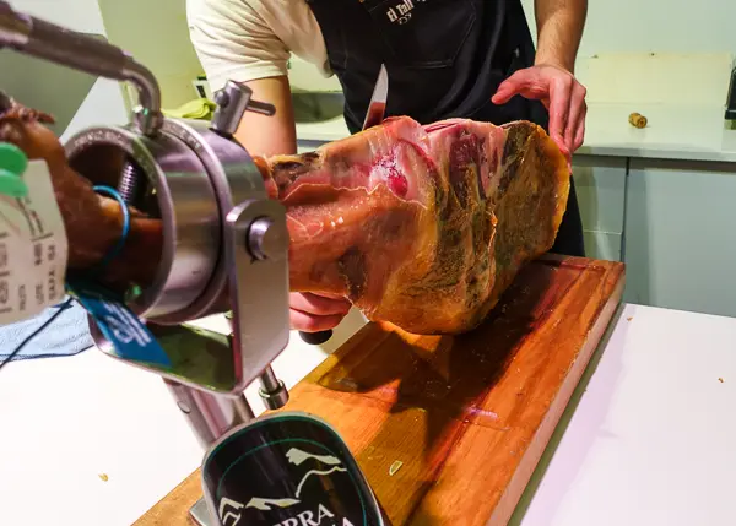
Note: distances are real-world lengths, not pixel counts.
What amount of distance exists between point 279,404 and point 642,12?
178cm

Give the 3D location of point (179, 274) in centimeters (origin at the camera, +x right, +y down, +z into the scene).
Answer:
(-12, 1, 39)

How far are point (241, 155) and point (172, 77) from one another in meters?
2.13

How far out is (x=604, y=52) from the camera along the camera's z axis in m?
1.92

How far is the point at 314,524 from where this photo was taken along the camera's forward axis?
470 mm

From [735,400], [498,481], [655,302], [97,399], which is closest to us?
[498,481]

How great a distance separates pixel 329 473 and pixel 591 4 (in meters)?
1.81

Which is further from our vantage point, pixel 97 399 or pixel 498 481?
pixel 97 399

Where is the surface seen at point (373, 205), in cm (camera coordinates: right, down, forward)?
(1, -6, 66)

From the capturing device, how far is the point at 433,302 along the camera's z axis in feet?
2.54

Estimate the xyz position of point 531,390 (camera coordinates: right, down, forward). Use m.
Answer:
(0.20, 0.15, 0.76)

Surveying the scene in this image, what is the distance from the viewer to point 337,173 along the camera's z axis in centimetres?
64

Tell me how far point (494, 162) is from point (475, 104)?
0.50 meters

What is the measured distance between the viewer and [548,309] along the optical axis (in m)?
0.93

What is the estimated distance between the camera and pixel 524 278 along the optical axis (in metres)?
1.02

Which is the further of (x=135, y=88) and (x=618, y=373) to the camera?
(x=618, y=373)

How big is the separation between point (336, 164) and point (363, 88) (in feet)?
2.38

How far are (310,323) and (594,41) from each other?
155 centimetres

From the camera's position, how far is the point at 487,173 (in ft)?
2.64

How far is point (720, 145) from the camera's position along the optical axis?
1463 mm

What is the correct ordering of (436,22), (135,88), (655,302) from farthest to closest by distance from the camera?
1. (655,302)
2. (436,22)
3. (135,88)

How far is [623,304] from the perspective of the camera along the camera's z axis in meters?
1.02

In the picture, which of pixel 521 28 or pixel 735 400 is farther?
pixel 521 28
